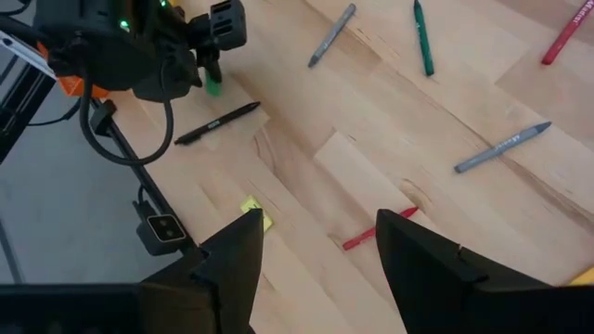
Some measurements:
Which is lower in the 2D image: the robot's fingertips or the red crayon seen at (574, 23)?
the robot's fingertips
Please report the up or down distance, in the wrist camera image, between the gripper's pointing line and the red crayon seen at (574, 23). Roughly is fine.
up 3 in
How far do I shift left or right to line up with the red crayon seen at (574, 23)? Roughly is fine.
right 10 in
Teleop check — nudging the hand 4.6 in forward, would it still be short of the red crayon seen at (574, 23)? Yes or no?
yes
